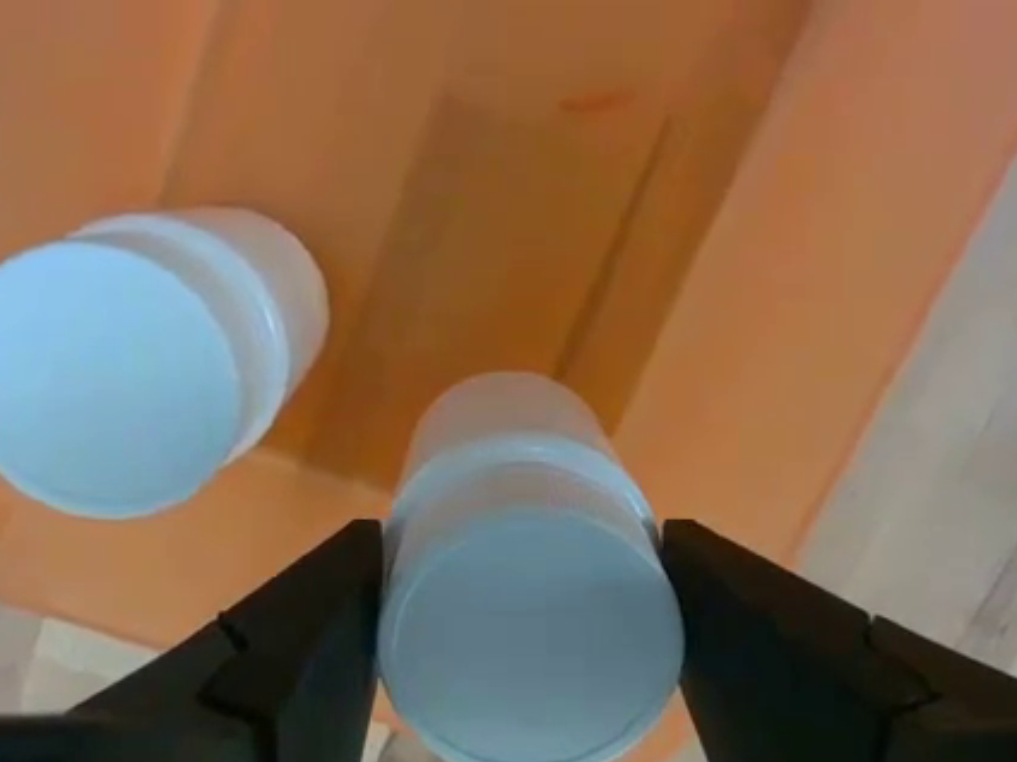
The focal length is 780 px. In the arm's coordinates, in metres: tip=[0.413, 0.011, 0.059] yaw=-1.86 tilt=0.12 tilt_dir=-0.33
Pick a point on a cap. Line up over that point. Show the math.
Cap: pixel (530, 493)
Where the gripper would land: (540, 565)
Error right in the image ≈ -0.003 m
Error up in the image ≈ 0.014 m
Image right, in the arm's axes = (cos(yaw), sin(yaw)) = (cos(-1.86), sin(-1.86)) = (-0.285, -0.958)
Image up, in the arm's axes = (-sin(yaw), cos(yaw)) = (0.958, -0.285)
Move = error right · image right + error up · image up = -0.003 · (-0.285, -0.958) + 0.014 · (0.958, -0.285) = (0.014, -0.001) m
Goal = tip + move = (0.413, 0.011) + (0.014, -0.001) = (0.427, 0.010) m
Length of the move = √(0.014² + (-0.001)²) = 0.014 m
Already lined up (within 0.02 m)? 0.014 < 0.02, so yes
